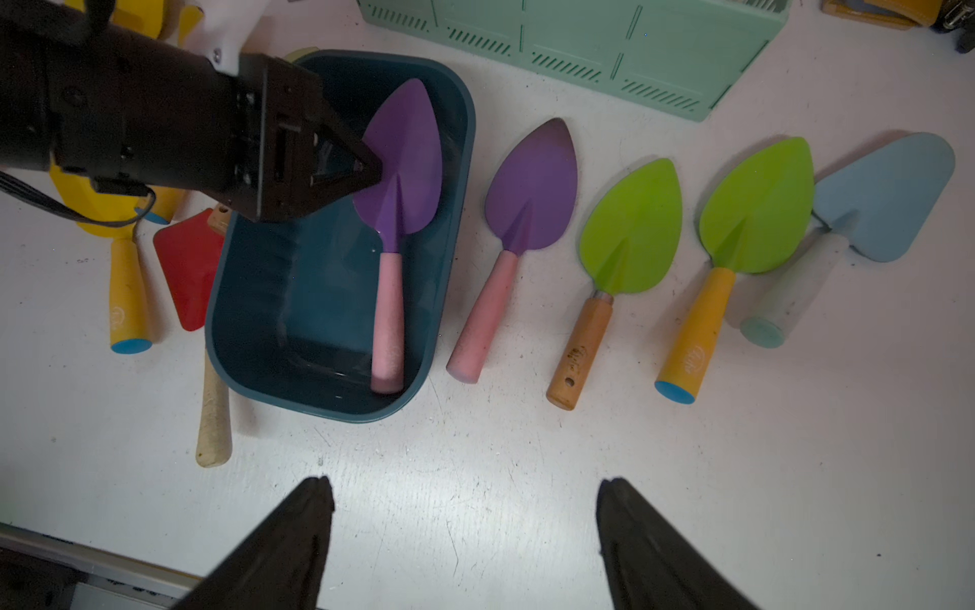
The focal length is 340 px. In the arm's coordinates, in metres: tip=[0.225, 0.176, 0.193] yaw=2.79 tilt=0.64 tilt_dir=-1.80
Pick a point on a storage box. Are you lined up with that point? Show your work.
Storage box: at (322, 301)
Spot straight below the gripper: (494, 412)
Gap right in the picture ≈ -0.152 m
Gap up in the picture ≈ 0.087 m
Picture right, in the arm's axes = (cos(yaw), sin(yaw)) = (cos(2.79), sin(2.79)) = (-0.939, 0.344)
Picture up, in the arm's axes = (-sin(yaw), cos(yaw)) = (-0.344, -0.939)
Move = gap right × picture right + gap up × picture up = -0.152 × (-0.939, 0.344) + 0.087 × (-0.344, -0.939) = (0.113, -0.134) m
New position = tip + move = (0.225, 0.176) + (0.113, -0.134) = (0.338, 0.042) m
Length of the move = √(0.113² + (-0.134)²) = 0.175 m
Lined up (within 0.02 m)? 0.175 ≥ 0.02, so no
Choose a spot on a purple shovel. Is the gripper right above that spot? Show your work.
Purple shovel: at (405, 157)
Spot straight below the gripper: (494, 412)
Gap right in the picture ≈ -0.065 m
Gap up in the picture ≈ 0.181 m
Picture right, in the arm's axes = (cos(yaw), sin(yaw)) = (cos(2.79), sin(2.79)) = (-0.939, 0.344)
Picture up, in the arm's axes = (-sin(yaw), cos(yaw)) = (-0.344, -0.939)
Move = gap right × picture right + gap up × picture up = -0.065 × (-0.939, 0.344) + 0.181 × (-0.344, -0.939) = (-0.001, -0.192) m
New position = tip + move = (0.225, 0.176) + (-0.001, -0.192) = (0.224, -0.016) m
Length of the move = √((-0.001)² + (-0.192)²) = 0.192 m
Lined up (within 0.02 m)? 0.192 ≥ 0.02, so no
